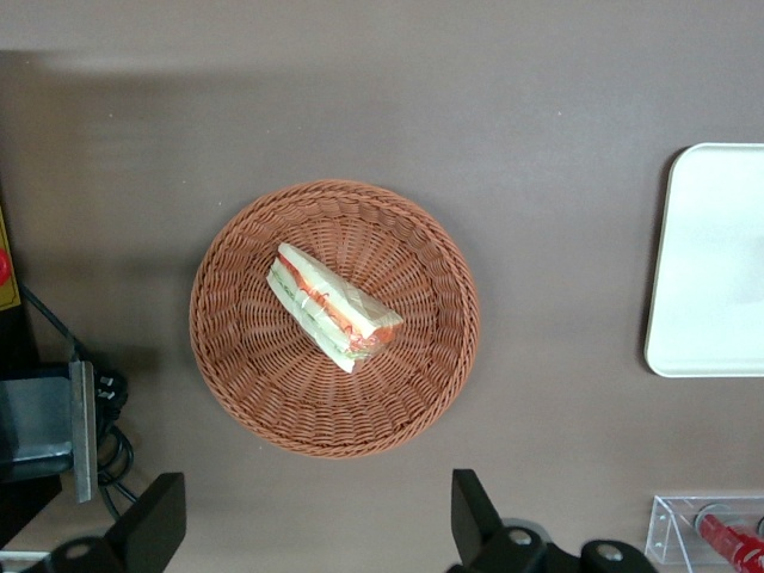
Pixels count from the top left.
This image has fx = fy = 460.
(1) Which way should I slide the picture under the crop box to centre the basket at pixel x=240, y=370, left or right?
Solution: Right.
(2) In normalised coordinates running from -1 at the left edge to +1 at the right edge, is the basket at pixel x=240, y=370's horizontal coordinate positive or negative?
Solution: Negative.
